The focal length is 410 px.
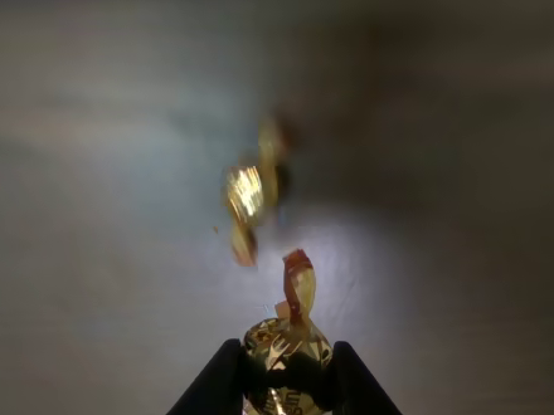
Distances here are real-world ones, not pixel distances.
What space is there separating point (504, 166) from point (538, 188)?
17 mm

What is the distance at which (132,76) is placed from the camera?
0.519 feet

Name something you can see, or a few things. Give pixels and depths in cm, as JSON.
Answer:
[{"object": "gold foil-wrapped candy", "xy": [281, 343], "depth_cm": 8.1}]

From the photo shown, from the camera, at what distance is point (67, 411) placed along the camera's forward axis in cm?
19.8

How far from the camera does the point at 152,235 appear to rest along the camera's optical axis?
17.4 centimetres

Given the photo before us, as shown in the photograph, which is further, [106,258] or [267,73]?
[106,258]

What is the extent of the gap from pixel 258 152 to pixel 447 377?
133 mm

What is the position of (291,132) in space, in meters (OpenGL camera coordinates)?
(0.006, 0.029, -0.160)

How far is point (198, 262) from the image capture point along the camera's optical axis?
0.577 feet

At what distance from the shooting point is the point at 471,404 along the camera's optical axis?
0.19 meters

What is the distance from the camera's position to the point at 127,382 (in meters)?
0.19

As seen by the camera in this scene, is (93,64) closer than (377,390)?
No

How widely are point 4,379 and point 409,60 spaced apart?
226 mm

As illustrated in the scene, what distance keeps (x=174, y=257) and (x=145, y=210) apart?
0.075ft

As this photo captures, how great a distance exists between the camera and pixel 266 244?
0.565 feet

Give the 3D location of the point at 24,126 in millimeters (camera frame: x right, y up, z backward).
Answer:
(-98, 32, -165)

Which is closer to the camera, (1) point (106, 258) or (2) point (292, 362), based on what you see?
(2) point (292, 362)

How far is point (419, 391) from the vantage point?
0.19m
